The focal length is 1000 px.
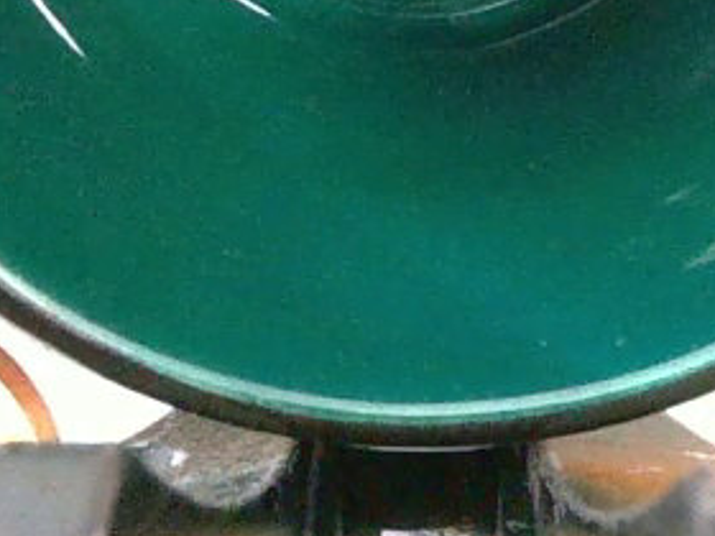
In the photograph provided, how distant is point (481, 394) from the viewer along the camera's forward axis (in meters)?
0.086

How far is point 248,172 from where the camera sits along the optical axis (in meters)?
0.110

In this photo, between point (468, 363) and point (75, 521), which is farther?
point (468, 363)

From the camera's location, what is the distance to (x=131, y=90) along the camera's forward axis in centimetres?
11.2

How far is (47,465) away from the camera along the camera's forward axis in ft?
0.118

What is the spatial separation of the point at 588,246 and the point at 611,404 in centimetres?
2.1

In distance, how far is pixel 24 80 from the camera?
10.1 cm

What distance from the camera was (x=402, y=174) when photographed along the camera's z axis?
0.115 m

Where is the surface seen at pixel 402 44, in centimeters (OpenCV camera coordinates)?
(0.7, -3.3, 14.4)

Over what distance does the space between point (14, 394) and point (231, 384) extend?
0.288 meters

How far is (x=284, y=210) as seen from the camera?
106 millimetres

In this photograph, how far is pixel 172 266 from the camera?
92 millimetres

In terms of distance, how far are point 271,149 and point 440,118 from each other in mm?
23

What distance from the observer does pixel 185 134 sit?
11.1 centimetres

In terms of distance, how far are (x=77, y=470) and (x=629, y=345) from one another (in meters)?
0.056

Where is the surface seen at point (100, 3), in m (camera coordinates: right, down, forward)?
(-0.031, -0.032, 0.119)

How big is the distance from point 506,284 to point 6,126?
1.91 inches

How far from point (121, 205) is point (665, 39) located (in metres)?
0.065

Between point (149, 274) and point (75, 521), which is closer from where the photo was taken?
point (75, 521)

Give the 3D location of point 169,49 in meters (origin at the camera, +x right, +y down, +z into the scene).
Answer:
(-0.023, -0.027, 0.123)
